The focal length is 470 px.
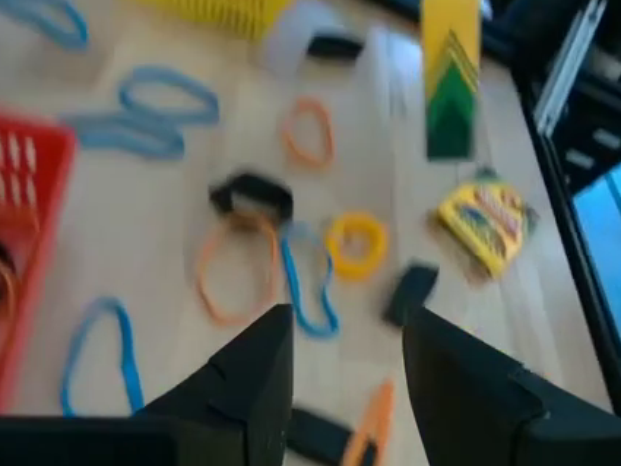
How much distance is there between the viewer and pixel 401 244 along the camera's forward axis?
359mm

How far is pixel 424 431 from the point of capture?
0.298ft

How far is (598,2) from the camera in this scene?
53.0cm

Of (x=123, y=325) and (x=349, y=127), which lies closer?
(x=123, y=325)

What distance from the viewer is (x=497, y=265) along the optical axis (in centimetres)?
37.9

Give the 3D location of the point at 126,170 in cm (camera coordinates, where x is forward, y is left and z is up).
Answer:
(29.4, 11.6, 3.9)

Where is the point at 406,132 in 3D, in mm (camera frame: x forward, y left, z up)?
(442, -89, 93)

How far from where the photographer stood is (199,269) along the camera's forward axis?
0.276m

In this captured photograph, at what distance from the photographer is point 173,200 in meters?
0.296

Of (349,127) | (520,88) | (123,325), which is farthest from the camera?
(520,88)

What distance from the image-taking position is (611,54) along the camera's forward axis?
106.2 centimetres

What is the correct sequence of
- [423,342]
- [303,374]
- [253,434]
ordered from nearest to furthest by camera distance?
[253,434]
[423,342]
[303,374]

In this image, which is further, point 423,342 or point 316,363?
point 316,363

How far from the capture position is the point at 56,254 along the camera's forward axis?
0.247 m

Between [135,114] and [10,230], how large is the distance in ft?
0.392

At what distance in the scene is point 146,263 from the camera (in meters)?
0.266

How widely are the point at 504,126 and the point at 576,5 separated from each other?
6.39 inches

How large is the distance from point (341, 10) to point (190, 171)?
0.302 meters

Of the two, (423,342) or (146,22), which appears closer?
(423,342)

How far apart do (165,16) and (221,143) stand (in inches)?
5.41

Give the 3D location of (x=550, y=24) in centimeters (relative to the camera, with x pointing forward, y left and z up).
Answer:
(56.1, -28.1, 24.5)

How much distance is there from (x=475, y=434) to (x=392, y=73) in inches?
18.27

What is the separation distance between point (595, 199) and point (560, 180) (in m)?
2.153
